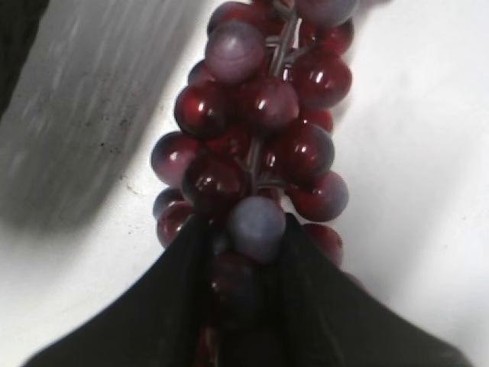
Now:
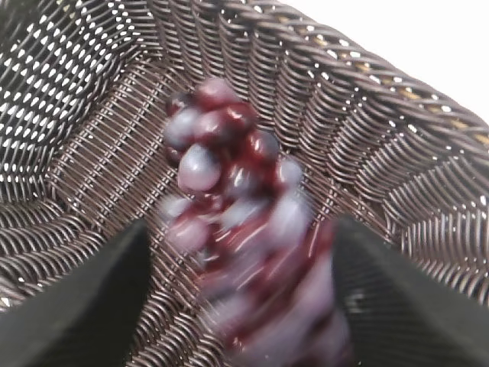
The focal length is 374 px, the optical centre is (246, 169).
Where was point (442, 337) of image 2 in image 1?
on the gripper
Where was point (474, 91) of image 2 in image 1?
out of view
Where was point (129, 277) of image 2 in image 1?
on the gripper
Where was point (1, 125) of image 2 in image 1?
out of view
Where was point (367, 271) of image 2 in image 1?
on the gripper
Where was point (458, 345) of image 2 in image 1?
on the gripper
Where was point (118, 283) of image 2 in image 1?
on the gripper
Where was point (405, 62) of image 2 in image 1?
out of view
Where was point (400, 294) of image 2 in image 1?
on the gripper
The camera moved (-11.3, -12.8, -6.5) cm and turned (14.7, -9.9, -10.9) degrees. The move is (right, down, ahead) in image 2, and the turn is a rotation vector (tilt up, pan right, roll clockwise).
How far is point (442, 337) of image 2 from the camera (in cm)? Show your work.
Same point in image 1: it moves with the camera, so can't triangulate
Depth ≈ 6.1 cm
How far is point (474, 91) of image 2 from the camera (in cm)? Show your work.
Same point in image 1: out of view, so can't triangulate
Depth ≈ 24.5 cm
